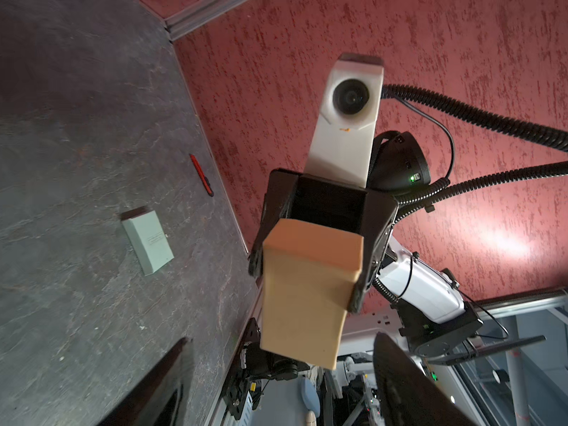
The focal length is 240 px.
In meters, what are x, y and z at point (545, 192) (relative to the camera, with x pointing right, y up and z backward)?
(0.715, 0.053, -0.652)

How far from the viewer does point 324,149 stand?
172 millimetres

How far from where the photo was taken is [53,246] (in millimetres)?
247

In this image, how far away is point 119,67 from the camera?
0.407 meters

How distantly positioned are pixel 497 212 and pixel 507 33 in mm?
425

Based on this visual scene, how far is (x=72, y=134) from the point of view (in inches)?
11.71

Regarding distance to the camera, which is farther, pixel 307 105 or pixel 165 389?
pixel 307 105

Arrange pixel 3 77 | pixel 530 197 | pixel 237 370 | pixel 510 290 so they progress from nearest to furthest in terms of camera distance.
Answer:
pixel 3 77 < pixel 237 370 < pixel 530 197 < pixel 510 290

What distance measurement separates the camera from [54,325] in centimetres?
23.1

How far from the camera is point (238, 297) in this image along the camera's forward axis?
0.598 meters

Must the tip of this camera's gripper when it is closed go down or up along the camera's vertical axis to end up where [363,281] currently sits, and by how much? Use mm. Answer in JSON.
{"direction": "up", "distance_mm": 20}

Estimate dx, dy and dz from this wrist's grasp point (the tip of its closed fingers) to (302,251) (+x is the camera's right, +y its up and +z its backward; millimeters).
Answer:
(9, 33, -18)

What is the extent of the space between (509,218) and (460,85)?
380mm

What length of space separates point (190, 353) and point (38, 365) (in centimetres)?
23.0

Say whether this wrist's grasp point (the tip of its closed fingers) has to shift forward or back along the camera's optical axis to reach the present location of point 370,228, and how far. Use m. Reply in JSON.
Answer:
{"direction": "forward", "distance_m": 0.045}

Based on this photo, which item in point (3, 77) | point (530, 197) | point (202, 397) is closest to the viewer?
point (3, 77)

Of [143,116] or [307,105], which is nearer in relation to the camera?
[143,116]

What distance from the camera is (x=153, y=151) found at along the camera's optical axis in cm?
43.4

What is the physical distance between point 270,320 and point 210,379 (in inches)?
15.15

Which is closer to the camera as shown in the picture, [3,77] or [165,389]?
[165,389]

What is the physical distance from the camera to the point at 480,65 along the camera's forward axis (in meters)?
0.598

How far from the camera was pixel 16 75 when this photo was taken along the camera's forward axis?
0.255 meters

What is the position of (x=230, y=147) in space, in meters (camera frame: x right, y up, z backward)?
(-0.165, 0.190, -0.741)

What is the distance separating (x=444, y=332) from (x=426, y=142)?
482 mm

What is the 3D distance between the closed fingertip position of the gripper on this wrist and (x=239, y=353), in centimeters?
49.7

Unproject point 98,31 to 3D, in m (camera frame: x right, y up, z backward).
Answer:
(-0.298, 0.273, -0.381)

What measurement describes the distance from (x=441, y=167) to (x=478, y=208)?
16.1 centimetres
